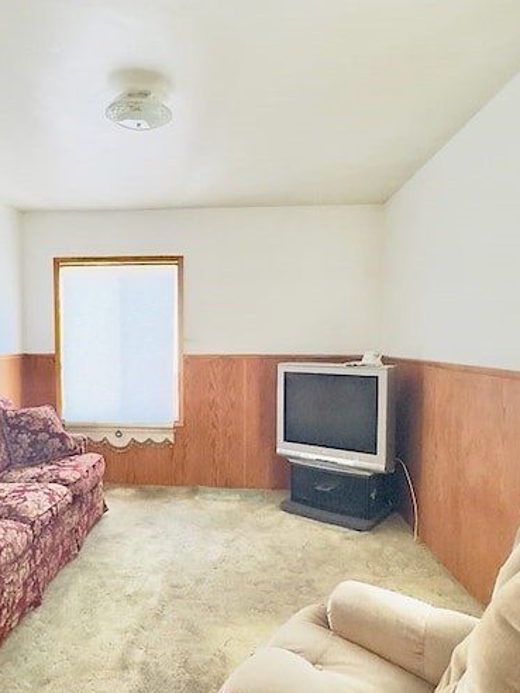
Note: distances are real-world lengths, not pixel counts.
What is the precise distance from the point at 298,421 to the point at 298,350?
72 cm

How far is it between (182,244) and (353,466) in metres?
2.26

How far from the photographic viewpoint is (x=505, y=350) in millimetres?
2374

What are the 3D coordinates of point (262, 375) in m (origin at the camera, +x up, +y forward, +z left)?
(-0.25, 4.41, 0.00)

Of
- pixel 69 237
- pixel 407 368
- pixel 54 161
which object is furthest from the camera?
pixel 69 237

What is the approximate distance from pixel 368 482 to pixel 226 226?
2.33 meters

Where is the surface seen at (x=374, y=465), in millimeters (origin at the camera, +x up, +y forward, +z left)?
(-801, 3553, -739)

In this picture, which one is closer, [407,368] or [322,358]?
[407,368]

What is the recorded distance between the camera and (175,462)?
14.4 feet

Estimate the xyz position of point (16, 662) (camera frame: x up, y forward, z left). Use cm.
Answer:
(-125, 191, 97)

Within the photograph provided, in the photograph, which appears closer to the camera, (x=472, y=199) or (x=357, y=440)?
(x=472, y=199)

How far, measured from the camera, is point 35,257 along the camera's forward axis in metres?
4.43

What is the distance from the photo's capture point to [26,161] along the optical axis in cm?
314

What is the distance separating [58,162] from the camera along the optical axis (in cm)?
317

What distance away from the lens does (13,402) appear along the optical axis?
3975 millimetres

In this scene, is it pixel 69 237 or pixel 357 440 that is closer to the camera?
pixel 357 440

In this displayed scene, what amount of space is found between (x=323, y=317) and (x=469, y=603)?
240 cm

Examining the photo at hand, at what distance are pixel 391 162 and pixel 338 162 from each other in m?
0.32

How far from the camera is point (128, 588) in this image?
2.57 meters

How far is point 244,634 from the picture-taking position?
2.21 metres

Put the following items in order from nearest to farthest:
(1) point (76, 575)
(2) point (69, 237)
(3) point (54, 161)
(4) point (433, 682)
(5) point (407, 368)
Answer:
(4) point (433, 682), (1) point (76, 575), (3) point (54, 161), (5) point (407, 368), (2) point (69, 237)

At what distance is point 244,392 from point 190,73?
271cm

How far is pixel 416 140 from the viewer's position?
303 centimetres
